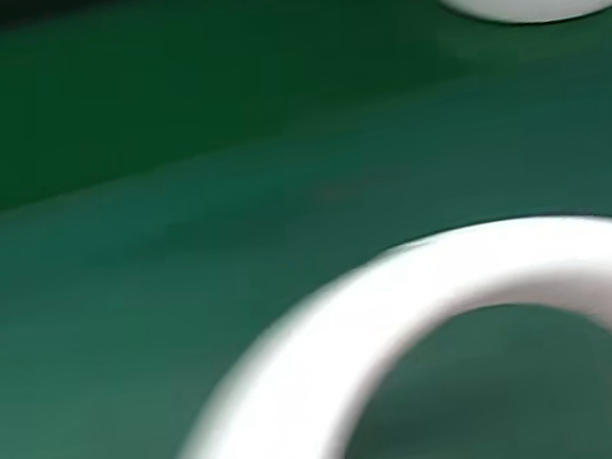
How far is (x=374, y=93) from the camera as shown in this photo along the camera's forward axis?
467mm

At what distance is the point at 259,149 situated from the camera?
1.560ft

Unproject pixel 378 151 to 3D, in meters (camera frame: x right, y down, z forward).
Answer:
(0.044, -0.048, 0.466)

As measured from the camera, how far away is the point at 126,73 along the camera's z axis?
1.516ft

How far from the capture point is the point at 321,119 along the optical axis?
47.4 cm

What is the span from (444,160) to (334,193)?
69 millimetres

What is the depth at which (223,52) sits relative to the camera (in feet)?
1.555

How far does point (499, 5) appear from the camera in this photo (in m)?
0.441

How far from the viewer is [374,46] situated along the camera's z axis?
1.529 feet

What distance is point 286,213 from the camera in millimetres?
472

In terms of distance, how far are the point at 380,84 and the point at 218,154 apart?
0.109 m

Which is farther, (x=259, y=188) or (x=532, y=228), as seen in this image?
(x=259, y=188)

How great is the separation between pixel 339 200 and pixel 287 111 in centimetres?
6.5

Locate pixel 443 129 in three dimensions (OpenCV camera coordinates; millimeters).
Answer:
(82, -60, 453)

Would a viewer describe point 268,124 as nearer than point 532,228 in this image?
No

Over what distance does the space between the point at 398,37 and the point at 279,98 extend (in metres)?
0.083

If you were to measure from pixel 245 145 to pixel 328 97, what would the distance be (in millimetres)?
60

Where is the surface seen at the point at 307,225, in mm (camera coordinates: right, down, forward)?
(1, -3, 469)

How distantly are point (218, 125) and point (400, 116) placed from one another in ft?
0.369

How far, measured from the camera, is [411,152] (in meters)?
0.460

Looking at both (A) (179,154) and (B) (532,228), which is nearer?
(B) (532,228)
